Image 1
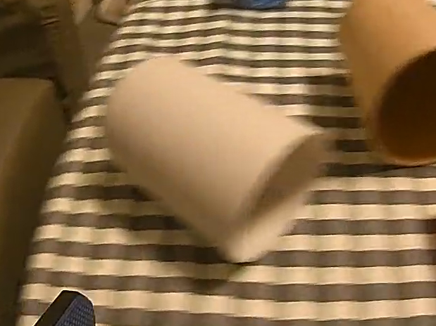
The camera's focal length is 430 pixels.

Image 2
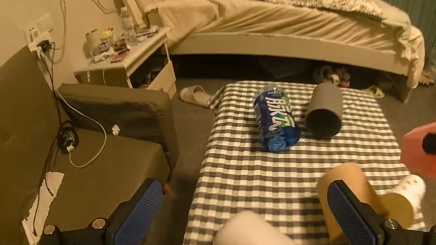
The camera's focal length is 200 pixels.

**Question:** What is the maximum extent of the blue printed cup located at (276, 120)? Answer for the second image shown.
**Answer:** 11.0 cm

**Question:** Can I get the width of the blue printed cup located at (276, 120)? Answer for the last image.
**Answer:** 5.8 cm

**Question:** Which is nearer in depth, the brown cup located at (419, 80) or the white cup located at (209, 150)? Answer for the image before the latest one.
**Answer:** the white cup

